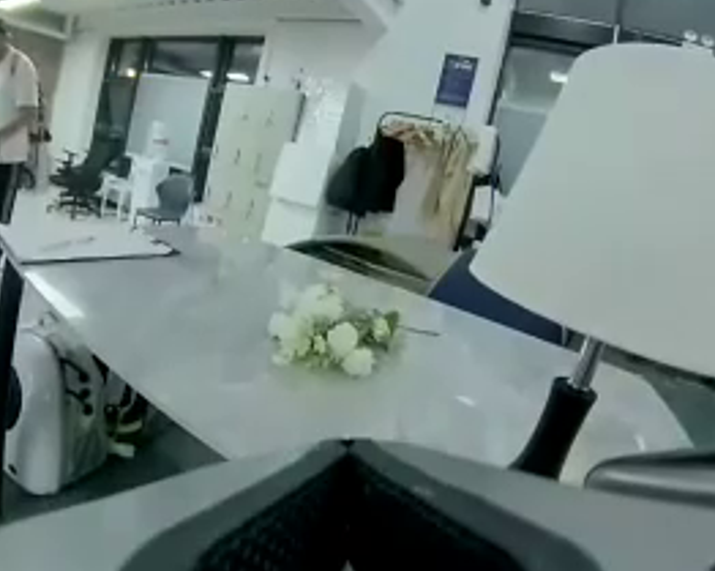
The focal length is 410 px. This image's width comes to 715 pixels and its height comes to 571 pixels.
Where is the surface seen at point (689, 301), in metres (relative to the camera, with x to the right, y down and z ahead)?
(0.164, 0.011, 0.176)

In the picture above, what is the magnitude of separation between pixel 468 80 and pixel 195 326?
331.0cm

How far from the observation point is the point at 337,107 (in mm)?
3286

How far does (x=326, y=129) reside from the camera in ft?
10.935

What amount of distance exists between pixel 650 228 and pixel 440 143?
3.218m

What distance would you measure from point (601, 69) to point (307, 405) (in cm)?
38.7

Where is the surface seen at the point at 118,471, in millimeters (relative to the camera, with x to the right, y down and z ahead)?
(-678, 551, 1053)

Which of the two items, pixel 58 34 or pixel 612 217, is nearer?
pixel 612 217

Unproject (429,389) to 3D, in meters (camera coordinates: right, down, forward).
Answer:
(0.093, 0.134, 0.527)

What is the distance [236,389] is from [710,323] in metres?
0.397

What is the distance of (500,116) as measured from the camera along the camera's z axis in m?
3.300

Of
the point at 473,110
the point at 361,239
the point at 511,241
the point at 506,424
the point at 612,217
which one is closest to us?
the point at 612,217

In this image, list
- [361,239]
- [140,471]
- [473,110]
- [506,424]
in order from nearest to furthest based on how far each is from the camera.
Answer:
[506,424] < [140,471] < [361,239] < [473,110]

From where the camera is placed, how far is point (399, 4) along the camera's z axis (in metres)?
3.181

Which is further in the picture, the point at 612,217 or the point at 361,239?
the point at 361,239

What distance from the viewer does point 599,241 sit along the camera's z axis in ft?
0.670

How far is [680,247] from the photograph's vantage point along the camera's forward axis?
0.590 ft

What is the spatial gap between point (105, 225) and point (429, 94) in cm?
307.4

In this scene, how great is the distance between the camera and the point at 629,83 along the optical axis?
0.649ft

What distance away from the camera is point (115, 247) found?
2.330 feet

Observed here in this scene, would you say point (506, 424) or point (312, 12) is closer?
point (506, 424)

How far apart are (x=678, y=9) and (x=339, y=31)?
304.5 cm

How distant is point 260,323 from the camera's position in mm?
591
